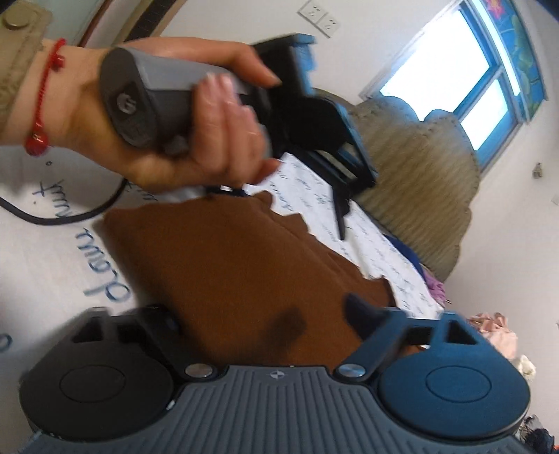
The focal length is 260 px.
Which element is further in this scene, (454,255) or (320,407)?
(454,255)

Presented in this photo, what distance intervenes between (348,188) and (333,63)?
954 mm

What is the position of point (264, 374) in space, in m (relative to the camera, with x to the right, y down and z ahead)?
(-0.003, 0.034, 0.056)

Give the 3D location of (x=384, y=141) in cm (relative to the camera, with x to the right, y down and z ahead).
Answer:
(49.2, -42.0, 106.2)

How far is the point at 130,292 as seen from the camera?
0.112 m

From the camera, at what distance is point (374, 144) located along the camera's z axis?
106.4 centimetres

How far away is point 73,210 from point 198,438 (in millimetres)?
141

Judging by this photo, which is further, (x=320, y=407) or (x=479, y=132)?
(x=479, y=132)

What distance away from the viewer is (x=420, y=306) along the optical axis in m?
0.483

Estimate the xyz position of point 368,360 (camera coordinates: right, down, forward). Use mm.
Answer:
(25, 34, 60)

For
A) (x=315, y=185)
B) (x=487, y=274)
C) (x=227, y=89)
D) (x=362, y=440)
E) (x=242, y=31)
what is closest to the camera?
(x=362, y=440)

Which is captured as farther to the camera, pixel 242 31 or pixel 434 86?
pixel 434 86

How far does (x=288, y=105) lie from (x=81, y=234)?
0.156m

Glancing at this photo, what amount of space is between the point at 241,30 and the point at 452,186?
4.611ft

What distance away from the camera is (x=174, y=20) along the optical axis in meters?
0.642

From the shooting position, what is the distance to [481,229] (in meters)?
1.692

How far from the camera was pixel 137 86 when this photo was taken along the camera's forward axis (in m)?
0.069

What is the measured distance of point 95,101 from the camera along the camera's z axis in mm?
76

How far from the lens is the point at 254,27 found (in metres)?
0.728

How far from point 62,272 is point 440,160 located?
1527 millimetres

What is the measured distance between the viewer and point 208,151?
0.109 metres

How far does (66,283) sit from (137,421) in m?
0.089

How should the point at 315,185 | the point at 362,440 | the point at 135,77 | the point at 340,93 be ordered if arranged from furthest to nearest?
the point at 340,93 → the point at 315,185 → the point at 135,77 → the point at 362,440
